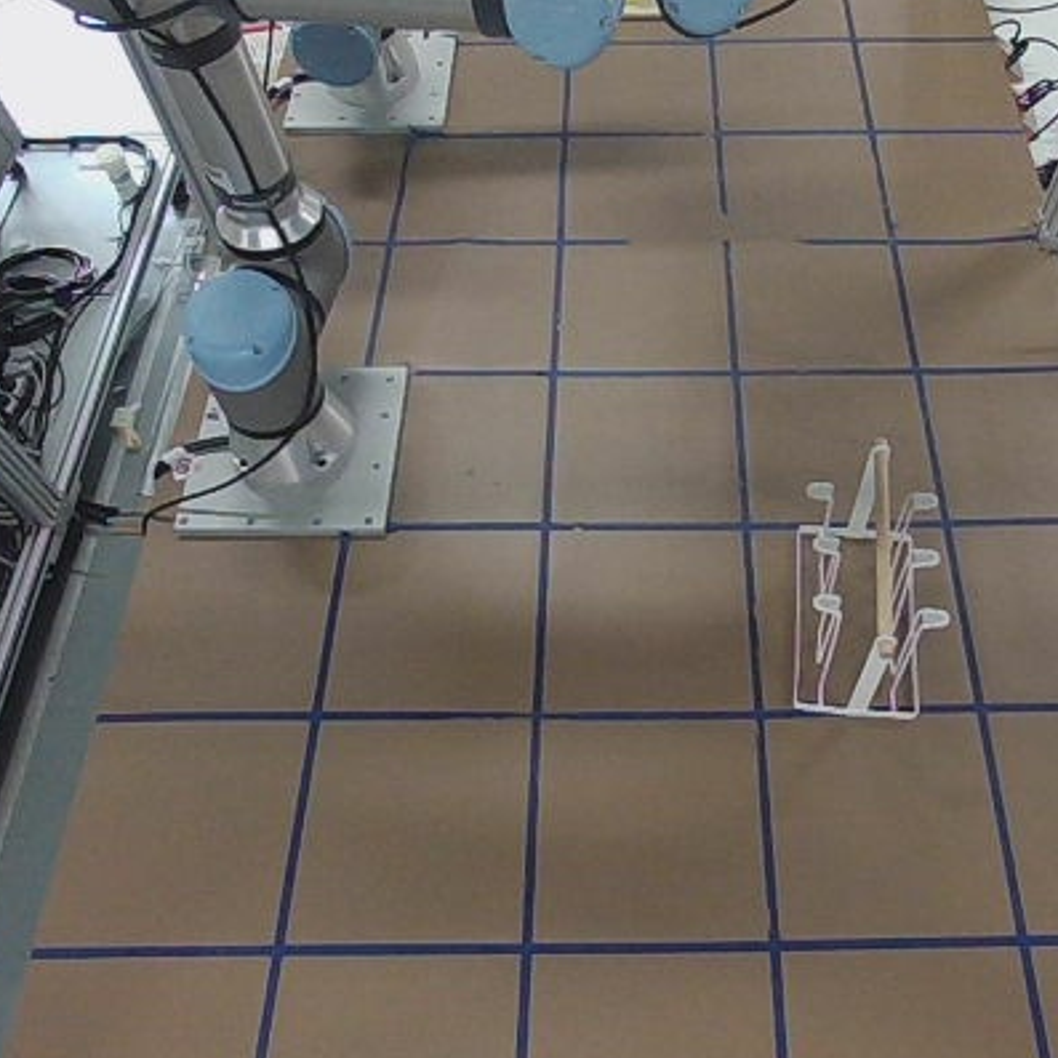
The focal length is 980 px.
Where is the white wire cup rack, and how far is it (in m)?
(851, 630), 1.105 m
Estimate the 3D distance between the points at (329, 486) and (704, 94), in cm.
91.0
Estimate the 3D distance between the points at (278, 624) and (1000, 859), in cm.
81.6
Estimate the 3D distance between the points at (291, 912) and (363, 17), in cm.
78.6
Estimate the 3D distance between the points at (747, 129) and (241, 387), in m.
0.925
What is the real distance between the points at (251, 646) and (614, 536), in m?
0.430
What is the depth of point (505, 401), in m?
1.275
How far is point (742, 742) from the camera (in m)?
1.046
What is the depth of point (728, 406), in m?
1.271
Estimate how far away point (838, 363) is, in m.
1.306
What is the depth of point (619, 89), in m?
1.589
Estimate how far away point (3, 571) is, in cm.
189.3
